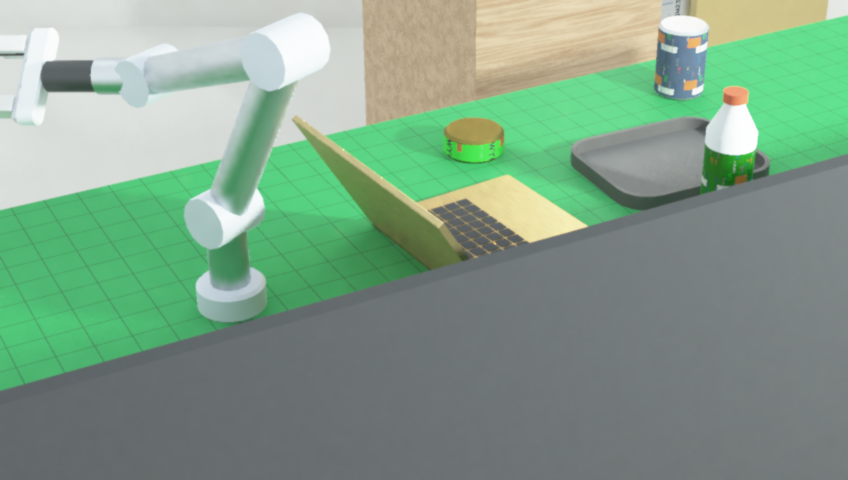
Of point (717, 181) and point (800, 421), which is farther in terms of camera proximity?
point (717, 181)

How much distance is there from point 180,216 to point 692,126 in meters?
0.74

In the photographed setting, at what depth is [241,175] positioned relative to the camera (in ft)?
5.18

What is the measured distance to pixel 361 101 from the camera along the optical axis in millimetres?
4049

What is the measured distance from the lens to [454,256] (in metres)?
1.57

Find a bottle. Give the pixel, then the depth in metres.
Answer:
(729, 144), 1.808 metres

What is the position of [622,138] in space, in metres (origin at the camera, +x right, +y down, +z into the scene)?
(0.280, -0.143, 2.074)

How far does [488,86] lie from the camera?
3.08 meters

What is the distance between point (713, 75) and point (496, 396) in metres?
1.01

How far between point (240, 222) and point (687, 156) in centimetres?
70.6

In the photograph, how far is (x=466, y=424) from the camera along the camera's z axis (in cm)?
144.9

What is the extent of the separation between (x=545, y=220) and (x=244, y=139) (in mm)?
475

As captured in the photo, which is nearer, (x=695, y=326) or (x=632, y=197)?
(x=695, y=326)

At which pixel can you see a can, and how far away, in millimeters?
[681, 58], 2172 millimeters

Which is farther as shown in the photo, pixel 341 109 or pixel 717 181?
pixel 341 109

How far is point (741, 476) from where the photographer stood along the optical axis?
1.70 metres

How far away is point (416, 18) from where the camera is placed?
3.24 m

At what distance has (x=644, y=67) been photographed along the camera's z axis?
2322mm

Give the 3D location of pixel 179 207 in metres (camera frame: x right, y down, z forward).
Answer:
(-0.321, -0.043, 1.929)
